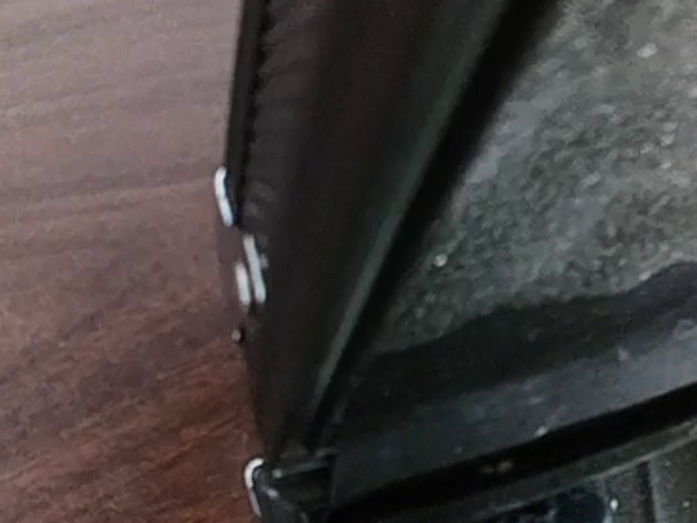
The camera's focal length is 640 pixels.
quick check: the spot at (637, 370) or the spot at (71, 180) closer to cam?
The spot at (637, 370)
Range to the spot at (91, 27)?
Approx. 4.3 inches
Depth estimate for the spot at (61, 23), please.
Approx. 4.2 inches
